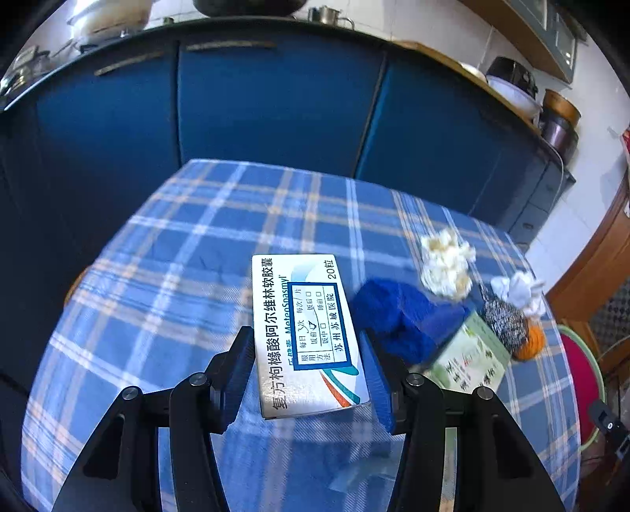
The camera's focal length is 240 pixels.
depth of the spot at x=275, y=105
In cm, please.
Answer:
37
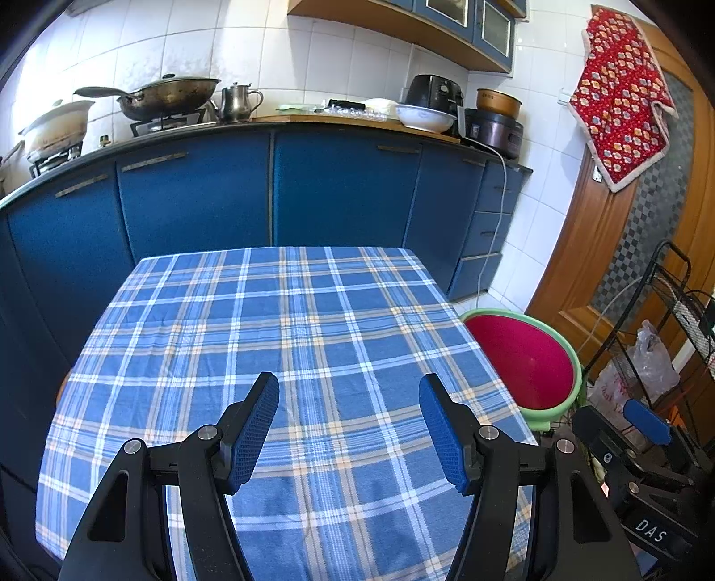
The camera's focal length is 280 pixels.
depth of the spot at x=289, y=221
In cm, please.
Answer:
70
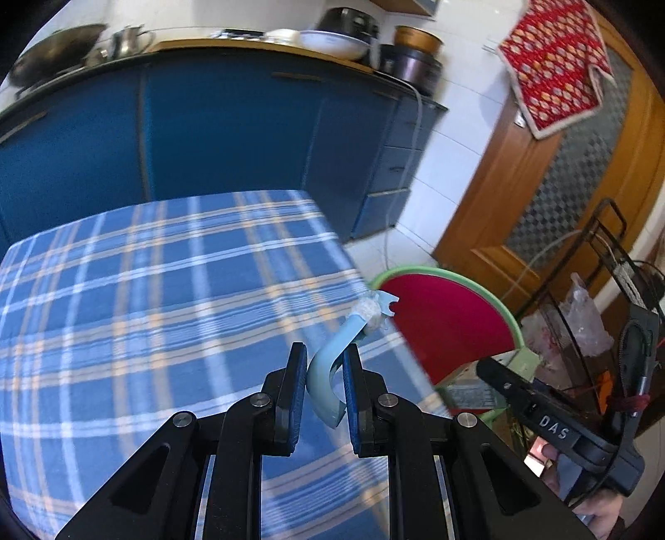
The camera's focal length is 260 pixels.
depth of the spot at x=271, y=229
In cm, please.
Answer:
31
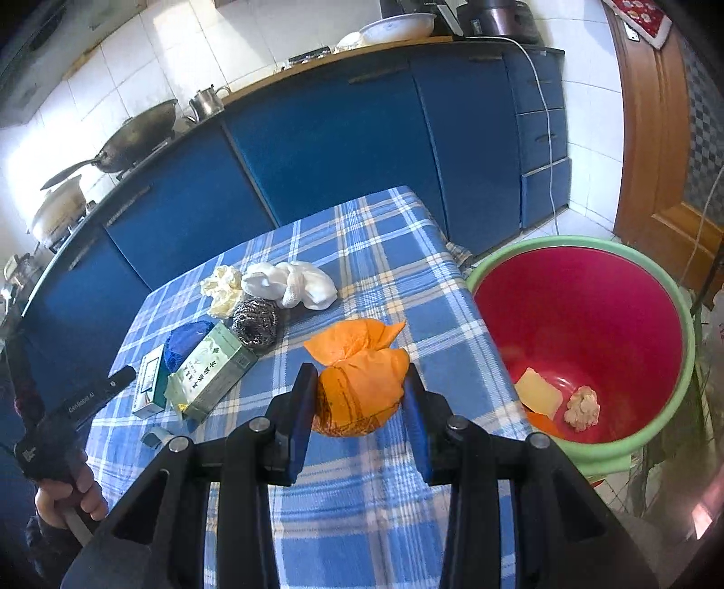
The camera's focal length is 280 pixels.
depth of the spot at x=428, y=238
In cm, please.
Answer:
28
